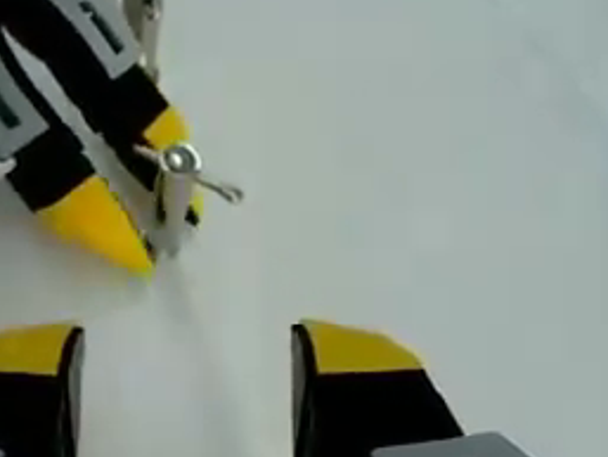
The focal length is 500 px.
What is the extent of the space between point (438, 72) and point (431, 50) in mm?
22

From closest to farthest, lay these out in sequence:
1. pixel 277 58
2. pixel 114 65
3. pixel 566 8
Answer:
pixel 114 65
pixel 277 58
pixel 566 8

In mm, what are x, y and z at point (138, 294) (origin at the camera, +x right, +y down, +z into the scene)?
(-64, 28, 194)

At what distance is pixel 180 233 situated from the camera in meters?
0.21

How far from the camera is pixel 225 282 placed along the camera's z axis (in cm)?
21.0

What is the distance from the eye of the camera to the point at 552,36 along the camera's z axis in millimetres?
435

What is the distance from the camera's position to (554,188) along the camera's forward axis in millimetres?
317

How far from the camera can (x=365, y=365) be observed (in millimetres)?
101

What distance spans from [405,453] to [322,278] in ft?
0.51

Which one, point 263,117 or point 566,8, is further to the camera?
point 566,8

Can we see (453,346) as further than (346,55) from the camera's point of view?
No

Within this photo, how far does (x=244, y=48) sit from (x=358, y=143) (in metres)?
0.09

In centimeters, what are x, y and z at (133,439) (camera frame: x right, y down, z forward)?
(-5.6, 8.1, 16.8)

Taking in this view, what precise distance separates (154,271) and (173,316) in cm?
2.1

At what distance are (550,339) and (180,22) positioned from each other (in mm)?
285

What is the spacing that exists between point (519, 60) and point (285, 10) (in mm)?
211

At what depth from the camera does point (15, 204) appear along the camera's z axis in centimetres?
18.9

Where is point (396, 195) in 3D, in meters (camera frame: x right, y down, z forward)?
(0.049, -0.016, 0.265)

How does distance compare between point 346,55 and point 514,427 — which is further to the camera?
point 346,55

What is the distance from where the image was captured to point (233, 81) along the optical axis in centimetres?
26.4

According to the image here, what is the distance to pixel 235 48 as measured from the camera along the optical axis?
278 millimetres

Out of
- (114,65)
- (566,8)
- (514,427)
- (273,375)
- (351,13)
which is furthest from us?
(566,8)

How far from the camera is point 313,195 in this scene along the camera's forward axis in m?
0.25
